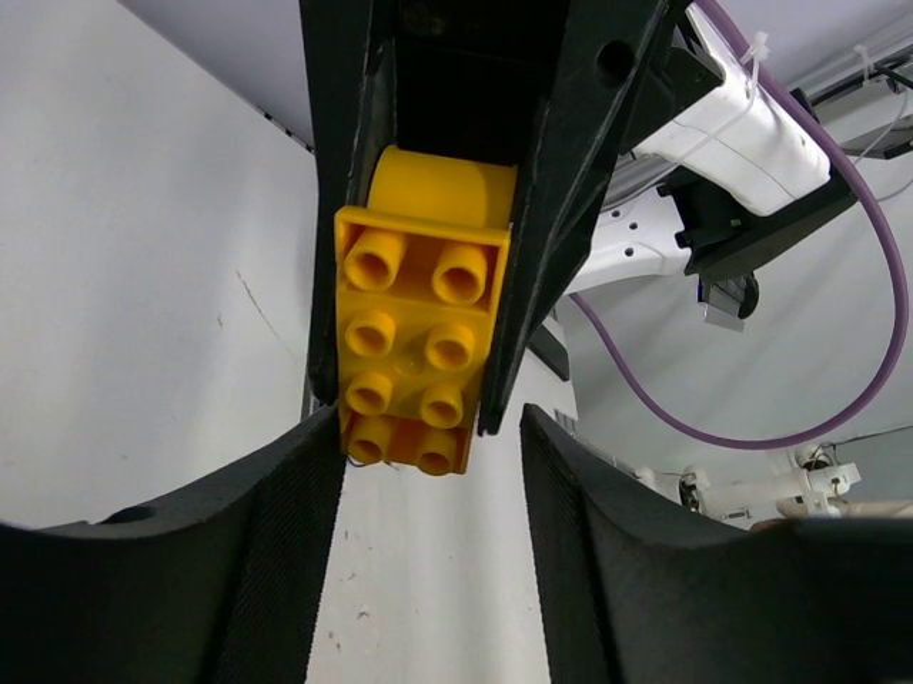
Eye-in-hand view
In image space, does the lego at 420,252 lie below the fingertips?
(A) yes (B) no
(B) no
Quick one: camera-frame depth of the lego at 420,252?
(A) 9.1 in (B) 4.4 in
(B) 4.4 in
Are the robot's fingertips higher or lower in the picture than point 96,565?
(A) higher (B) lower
(A) higher
